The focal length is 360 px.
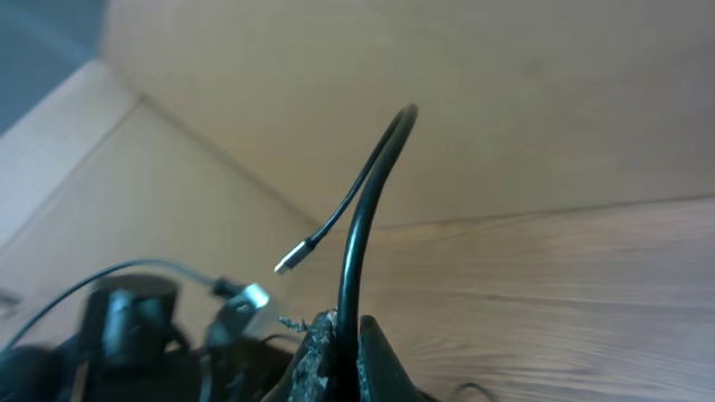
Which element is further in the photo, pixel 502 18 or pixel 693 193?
pixel 693 193

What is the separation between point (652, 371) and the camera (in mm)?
428

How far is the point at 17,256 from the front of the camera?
2.574ft

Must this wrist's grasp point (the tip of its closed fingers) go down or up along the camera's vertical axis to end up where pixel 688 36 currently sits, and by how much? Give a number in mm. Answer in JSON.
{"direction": "up", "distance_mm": 188}

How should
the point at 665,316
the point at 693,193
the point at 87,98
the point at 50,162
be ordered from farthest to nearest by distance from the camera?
1. the point at 87,98
2. the point at 50,162
3. the point at 693,193
4. the point at 665,316

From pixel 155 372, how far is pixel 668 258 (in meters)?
0.62

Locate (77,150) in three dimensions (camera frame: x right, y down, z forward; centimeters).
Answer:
(-67.9, -11.9, 88.1)

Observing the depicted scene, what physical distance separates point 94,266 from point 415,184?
78.0 cm

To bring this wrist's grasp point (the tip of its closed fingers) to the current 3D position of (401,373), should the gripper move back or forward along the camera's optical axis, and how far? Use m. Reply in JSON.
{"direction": "back", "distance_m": 0.032}

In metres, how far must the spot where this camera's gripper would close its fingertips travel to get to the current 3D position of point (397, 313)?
0.72

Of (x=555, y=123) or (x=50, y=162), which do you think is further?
(x=50, y=162)

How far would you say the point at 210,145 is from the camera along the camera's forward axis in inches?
42.06

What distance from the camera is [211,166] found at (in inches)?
41.89

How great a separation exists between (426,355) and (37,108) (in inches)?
40.69

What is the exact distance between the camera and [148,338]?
298mm

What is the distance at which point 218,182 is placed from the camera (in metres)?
1.07

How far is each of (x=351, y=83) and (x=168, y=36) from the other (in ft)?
1.21

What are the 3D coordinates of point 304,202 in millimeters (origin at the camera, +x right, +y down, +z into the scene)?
(-150, 12, 1090)

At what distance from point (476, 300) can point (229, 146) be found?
0.71 meters

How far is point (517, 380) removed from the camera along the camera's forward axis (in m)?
0.53

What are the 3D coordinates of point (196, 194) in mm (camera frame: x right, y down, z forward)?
(-450, -11, 1027)

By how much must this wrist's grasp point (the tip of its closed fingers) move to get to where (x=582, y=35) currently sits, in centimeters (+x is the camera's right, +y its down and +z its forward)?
(23.9, -20.6, 28.1)

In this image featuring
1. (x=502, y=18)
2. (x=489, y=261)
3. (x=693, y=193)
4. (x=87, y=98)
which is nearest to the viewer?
(x=502, y=18)

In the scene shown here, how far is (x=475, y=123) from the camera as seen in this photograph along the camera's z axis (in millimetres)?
539

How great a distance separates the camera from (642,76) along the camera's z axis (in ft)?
1.27

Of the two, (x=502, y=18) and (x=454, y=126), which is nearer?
(x=502, y=18)

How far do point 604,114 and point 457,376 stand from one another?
453mm
